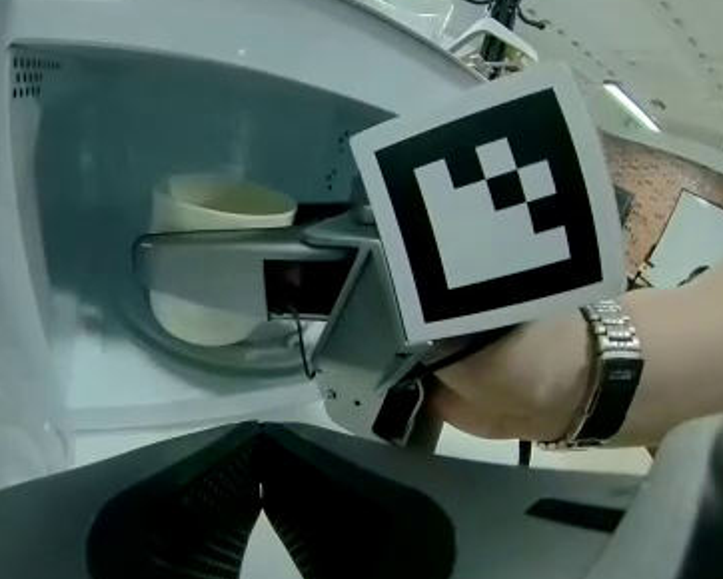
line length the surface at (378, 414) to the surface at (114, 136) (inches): 13.3
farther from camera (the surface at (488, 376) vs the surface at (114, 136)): surface at (114, 136)
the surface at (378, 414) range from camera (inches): 5.9
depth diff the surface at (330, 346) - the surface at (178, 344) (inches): -2.1
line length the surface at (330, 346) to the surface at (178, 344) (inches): 4.8
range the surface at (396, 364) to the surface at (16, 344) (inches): 6.1
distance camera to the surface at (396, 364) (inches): 4.8
